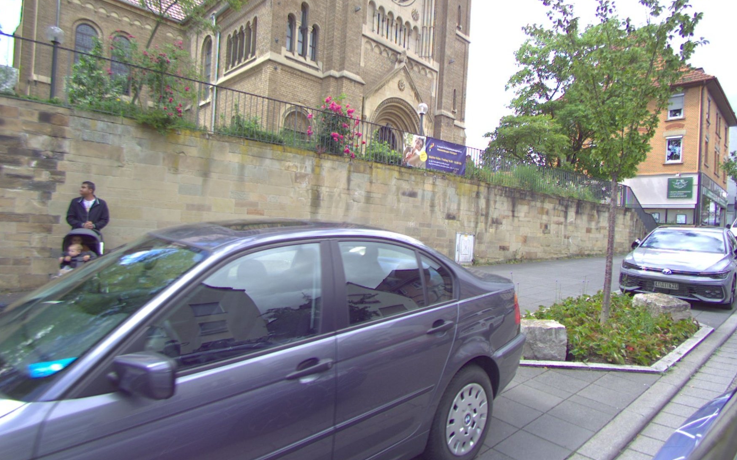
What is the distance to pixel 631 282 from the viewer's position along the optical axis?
8496 mm

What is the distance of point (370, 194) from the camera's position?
33.8 feet

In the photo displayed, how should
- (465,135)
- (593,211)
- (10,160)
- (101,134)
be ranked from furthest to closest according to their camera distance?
(465,135)
(593,211)
(101,134)
(10,160)

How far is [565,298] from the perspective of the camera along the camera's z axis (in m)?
7.97

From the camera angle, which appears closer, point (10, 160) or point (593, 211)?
point (10, 160)

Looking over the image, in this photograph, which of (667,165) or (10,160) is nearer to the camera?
(10,160)

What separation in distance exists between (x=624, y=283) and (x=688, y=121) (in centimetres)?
3077

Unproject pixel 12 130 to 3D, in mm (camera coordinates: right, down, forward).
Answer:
(-5456, -1464, 6188)

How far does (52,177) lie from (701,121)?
3873 centimetres

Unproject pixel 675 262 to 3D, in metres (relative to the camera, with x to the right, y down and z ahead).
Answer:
(5.70, 0.58, 8.07)

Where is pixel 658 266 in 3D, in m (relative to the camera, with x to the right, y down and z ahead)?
(5.50, 0.66, 8.21)

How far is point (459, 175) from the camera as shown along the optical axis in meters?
12.3

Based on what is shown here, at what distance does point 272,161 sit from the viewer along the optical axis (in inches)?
343

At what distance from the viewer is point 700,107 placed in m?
31.2

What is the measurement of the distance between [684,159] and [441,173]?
29480 mm

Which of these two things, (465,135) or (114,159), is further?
(465,135)

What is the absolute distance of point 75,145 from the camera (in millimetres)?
6662

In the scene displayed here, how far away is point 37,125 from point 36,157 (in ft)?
1.59

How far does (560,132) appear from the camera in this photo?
2323cm

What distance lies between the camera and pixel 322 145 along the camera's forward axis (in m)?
10.1

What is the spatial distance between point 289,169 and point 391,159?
11.8ft

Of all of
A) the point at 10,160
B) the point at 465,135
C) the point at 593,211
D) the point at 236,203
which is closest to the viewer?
the point at 10,160

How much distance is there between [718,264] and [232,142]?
9194mm
